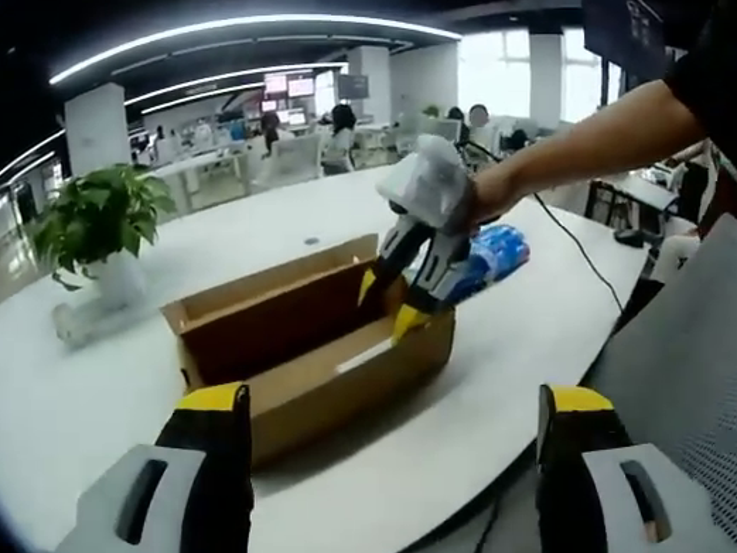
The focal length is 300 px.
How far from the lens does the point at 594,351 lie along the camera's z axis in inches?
12.89

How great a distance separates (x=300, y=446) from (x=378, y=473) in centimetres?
8.2

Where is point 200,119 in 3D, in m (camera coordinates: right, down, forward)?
(-3.808, -3.381, 5.209)

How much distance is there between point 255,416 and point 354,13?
208.85 inches

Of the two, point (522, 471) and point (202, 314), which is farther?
point (202, 314)

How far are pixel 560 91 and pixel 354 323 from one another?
209.17 inches

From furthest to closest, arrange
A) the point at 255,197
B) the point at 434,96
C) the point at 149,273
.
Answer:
1. the point at 434,96
2. the point at 255,197
3. the point at 149,273

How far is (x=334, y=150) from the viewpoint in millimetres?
2677

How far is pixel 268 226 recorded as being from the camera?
0.801 meters

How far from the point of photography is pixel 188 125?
201.81 inches

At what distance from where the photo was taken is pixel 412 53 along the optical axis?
5.317 m

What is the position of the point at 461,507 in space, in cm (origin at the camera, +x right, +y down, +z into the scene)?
(8.0, 21.3, 20.4)

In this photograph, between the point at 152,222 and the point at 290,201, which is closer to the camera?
the point at 152,222

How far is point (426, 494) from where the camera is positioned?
0.222 meters

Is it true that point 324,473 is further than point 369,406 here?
No

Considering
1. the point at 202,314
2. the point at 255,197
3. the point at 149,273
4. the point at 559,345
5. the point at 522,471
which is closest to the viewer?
the point at 522,471

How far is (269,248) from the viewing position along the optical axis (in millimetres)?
682

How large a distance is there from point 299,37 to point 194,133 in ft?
8.803

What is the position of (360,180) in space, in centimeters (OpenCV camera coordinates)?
(-3.7, -38.1, 115.0)

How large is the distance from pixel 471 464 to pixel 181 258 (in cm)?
77.1

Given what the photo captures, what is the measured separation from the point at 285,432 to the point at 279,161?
2.054 m

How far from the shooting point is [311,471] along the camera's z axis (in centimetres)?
25.0

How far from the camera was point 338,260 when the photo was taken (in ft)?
1.799
